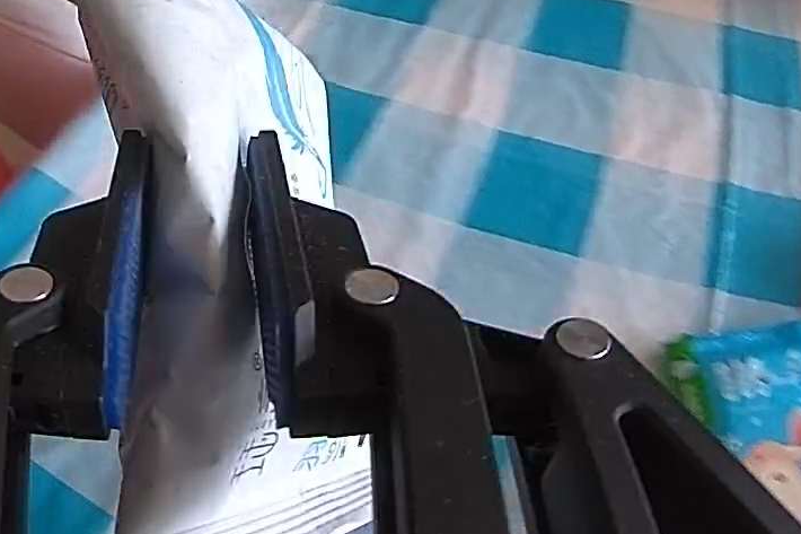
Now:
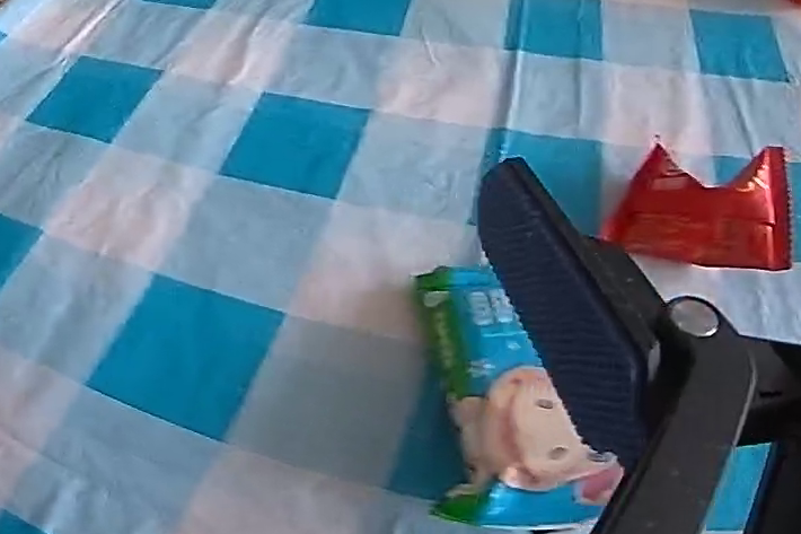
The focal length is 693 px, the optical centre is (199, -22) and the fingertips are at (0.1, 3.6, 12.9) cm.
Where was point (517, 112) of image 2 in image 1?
[737, 165]
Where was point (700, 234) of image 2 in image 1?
out of view
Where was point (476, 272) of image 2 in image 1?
[714, 341]
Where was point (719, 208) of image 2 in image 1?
out of view
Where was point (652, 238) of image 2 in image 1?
out of view
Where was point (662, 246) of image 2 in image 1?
out of view
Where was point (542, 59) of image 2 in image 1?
[754, 106]
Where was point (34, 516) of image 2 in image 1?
out of view
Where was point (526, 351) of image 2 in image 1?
[767, 427]
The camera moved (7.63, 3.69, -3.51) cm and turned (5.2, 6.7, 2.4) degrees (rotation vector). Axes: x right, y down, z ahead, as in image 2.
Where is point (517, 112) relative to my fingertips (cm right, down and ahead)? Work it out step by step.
Same point in image 1: (737, 165)
Lens distortion: too large to triangulate
Estimated depth: about 29.6 cm
Right of the camera: about 14.9 cm
Down from the camera: about 6.3 cm
From the fingertips = (right, down, depth) - fingertips = (14.9, 6.3, 29.6) - (0.1, 3.6, 12.9) = (14.8, 2.7, 16.7) cm
Between the fingers? no
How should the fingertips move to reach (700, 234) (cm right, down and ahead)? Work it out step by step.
Same point in image 1: out of view, so can't triangulate
Estimated depth: about 19.8 cm
Right of the camera: about 19.0 cm
Down from the camera: about 9.7 cm
From the fingertips = (right, down, depth) - fingertips = (19.0, 9.7, 19.8) - (0.1, 3.6, 12.9) = (18.9, 6.1, 6.9) cm
Between the fingers? no
